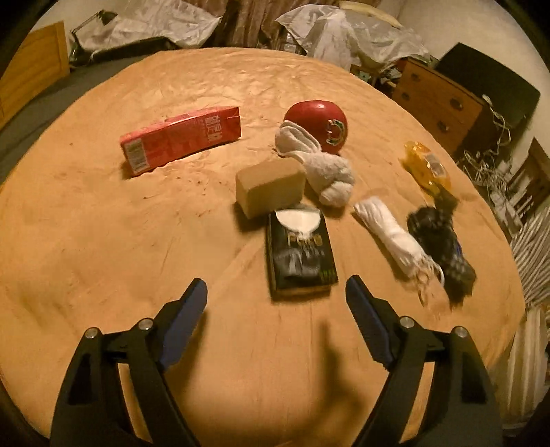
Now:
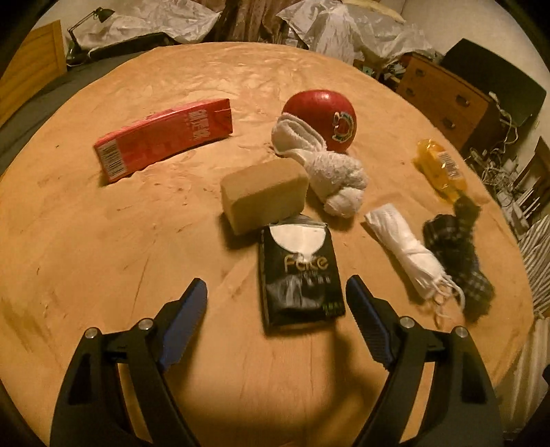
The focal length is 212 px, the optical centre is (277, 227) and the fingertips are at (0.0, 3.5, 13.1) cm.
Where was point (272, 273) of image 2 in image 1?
[278, 248]
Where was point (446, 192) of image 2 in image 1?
[430, 188]
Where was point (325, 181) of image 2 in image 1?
[320, 176]
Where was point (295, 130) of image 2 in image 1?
[295, 135]
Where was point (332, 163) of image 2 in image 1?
[325, 161]
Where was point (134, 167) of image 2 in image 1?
[156, 163]
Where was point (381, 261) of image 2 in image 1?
[368, 244]
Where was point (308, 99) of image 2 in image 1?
[306, 108]
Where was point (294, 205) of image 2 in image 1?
[294, 195]
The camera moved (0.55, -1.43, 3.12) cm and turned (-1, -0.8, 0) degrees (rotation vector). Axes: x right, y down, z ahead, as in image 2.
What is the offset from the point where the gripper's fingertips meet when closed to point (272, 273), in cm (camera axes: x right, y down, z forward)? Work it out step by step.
In image 1: (278, 248)
Lens distortion: small
Without the rotation = (278, 248) rotated by (1, 0.8, 0) degrees = (281, 244)
Disparity in y = 244 - 273 = -29 px
Pixels from centre = 244 - 227 = 17 px
Depth = (focal length × move down - pixels from centre × move ahead) / disparity = (212 × (-1.43) - 17 × 3.12) / (-29) = (-303.16 - 53.04) / (-29) = -356.2 / (-29) = 12.3 cm
Right of the camera = (x - centre x) × depth / focal length = (272 - 277) × 12.3 / 212 = -0.3 cm
Down from the camera = (y - centre y) × depth / focal length = (273 - 227) × 12.3 / 212 = 2.7 cm
Offset = (right, down, depth) - fingertips = (-0.3, 2.7, 12.3) - (0.0, 3.5, 13.1) = (-0.3, -0.8, -0.8) cm
Between the fingers? yes
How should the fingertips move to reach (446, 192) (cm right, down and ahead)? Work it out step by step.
In image 1: (430, 188)
Lens distortion: too large to triangulate
Estimated depth ≈ 22.0 cm
Right of the camera ≈ 23.3 cm
Down from the camera ≈ -4.9 cm
Offset = (right, down, depth) - fingertips = (23.3, -4.9, 22.0) - (0.0, 3.5, 13.1) = (23.3, -8.4, 8.9) cm
Between the fingers? no
